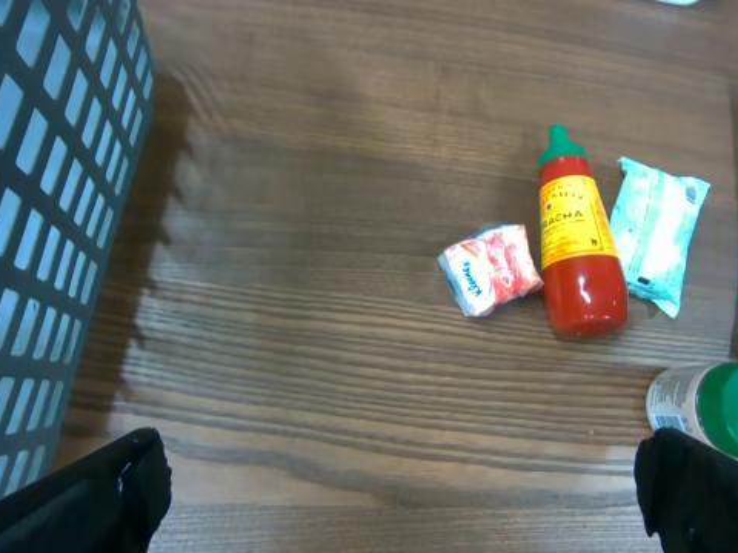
How much left-right adjustment before the fingers are lined up with the package at (660,198), in millimetres? Number only. Use signs: + is left. -> -211
With respect to the gripper, is the bottle at (581,266) located on the left or on the right? -> right
How far does the TCP still need to travel forward to reach the level of the package at (660,198), in millimetres? Number only. -> 333
